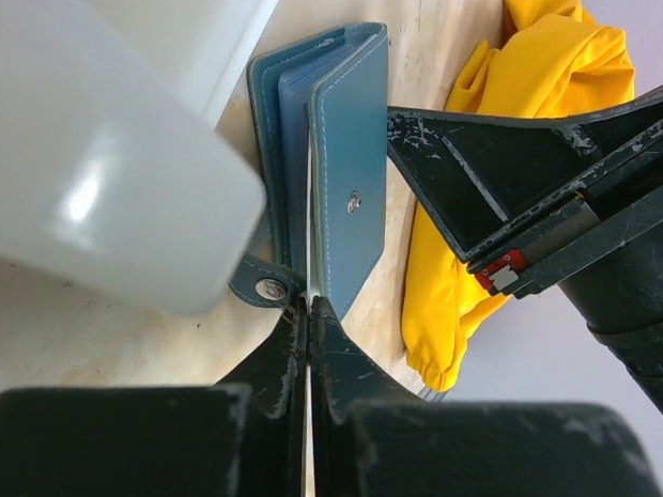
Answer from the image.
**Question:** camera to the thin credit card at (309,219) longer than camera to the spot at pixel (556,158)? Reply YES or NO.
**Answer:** NO

